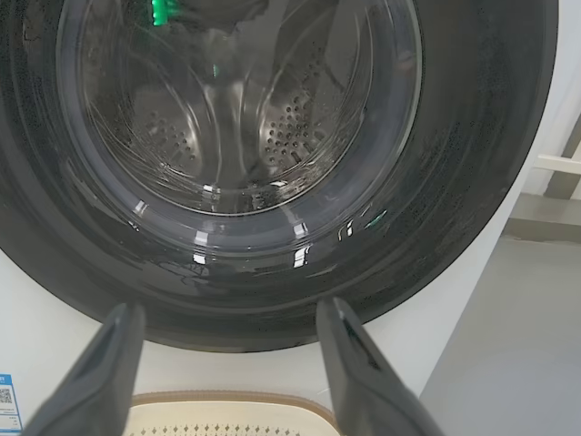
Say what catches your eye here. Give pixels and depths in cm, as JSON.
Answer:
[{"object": "door", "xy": [482, 146], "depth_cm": 36.2}, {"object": "basket", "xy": [226, 435], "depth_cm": 48.4}]

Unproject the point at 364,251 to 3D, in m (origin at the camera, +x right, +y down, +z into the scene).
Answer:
(0.063, 0.029, 0.406)

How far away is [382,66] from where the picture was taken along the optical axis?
378mm

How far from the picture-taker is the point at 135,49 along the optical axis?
1.127ft

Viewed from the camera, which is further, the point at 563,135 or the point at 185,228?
the point at 563,135

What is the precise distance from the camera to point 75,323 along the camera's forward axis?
0.428 m

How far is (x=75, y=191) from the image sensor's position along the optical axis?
35.5 cm

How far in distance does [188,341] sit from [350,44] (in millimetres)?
298

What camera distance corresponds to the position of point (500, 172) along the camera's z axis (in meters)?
0.367

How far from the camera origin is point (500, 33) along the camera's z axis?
1.062ft

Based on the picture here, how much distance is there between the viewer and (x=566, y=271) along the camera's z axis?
119.2 cm

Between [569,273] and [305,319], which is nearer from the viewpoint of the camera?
[305,319]

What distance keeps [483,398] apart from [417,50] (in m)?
0.610

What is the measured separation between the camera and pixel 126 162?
382mm

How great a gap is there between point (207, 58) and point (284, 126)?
0.286 ft

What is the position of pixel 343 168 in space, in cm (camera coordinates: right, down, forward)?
(4.7, -4.5, 42.0)

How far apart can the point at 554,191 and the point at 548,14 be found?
1.253 metres
